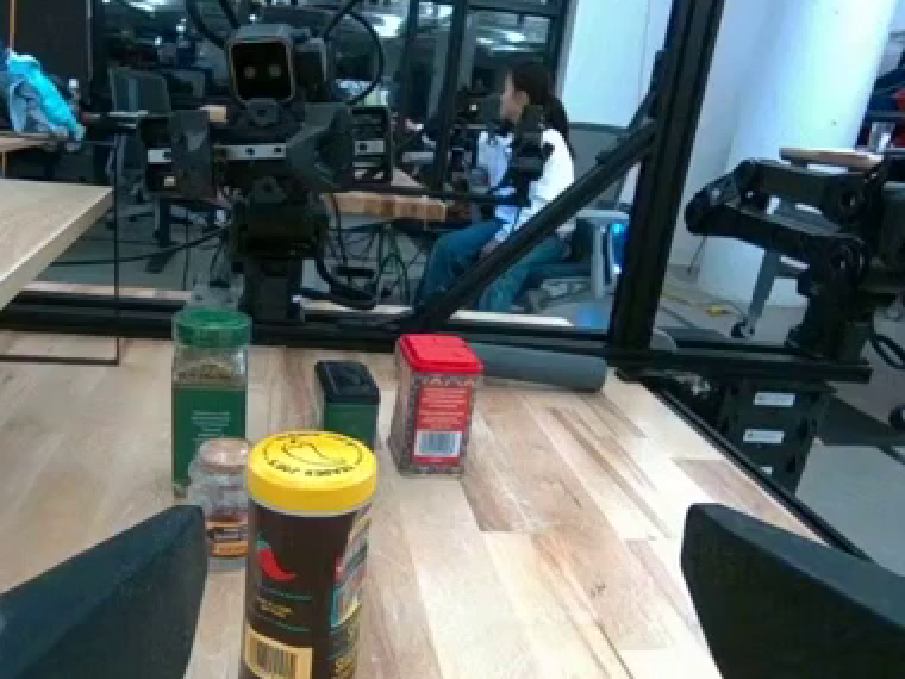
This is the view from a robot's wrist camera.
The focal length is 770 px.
(1) Relative to the gripper, how far over to the left or right is the lid at (x=310, y=465) in mm?
Solution: left 38
(2) What is the current distance between the fingertips and the green-lidded jar at (x=208, y=389) in mm?
Solution: 353
(3) What's the approach-axis offset to the lid at (x=310, y=465) from the fingertips in mm?
Solution: 162
